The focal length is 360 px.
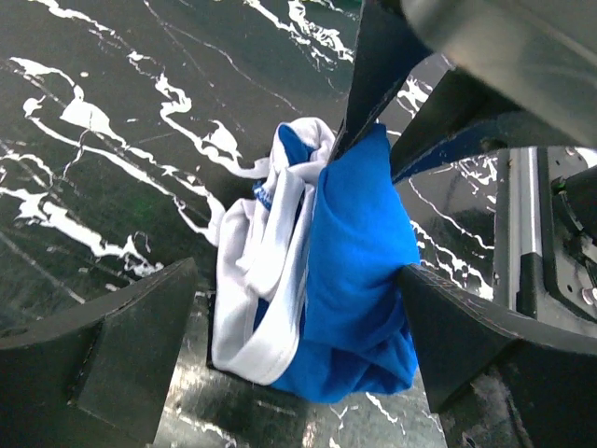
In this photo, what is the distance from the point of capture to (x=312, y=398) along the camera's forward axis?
14.6 cm

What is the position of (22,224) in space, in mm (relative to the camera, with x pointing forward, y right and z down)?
(132, -102, -1)

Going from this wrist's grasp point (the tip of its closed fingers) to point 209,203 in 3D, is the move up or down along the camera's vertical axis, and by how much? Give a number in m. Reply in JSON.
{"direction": "up", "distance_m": 0.030}

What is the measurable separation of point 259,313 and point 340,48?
211 mm

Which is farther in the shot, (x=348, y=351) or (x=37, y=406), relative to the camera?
(x=348, y=351)

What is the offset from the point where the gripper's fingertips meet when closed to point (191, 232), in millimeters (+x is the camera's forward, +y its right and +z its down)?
(12, -46, -17)

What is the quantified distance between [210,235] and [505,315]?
12.0 cm

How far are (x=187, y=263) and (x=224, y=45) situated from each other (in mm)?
139

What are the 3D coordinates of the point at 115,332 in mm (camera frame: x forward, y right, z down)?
(89, -46, 26)

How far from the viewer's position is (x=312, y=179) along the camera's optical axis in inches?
6.68

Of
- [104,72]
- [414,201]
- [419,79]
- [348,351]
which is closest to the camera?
[348,351]

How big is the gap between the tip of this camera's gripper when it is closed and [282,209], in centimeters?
2.8

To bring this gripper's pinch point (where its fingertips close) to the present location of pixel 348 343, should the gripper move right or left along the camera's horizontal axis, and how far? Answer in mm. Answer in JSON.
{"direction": "right", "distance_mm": 20}

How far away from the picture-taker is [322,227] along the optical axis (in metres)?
0.14

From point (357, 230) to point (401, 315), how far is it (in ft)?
0.12

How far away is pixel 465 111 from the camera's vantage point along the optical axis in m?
0.12

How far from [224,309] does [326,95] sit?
0.16 m

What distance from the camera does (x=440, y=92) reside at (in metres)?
0.16

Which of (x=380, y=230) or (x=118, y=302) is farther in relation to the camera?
(x=380, y=230)

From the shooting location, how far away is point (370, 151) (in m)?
0.15

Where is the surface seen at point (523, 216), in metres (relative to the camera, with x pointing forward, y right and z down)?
(0.314, 0.195, -0.010)

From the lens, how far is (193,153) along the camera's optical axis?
0.580ft

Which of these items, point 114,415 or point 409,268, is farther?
point 409,268

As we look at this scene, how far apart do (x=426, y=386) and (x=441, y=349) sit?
0.77 inches

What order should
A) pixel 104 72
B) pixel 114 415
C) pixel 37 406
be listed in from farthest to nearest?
pixel 104 72 > pixel 114 415 > pixel 37 406

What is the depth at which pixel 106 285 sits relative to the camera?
138 millimetres

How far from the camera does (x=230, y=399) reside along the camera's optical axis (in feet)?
0.47
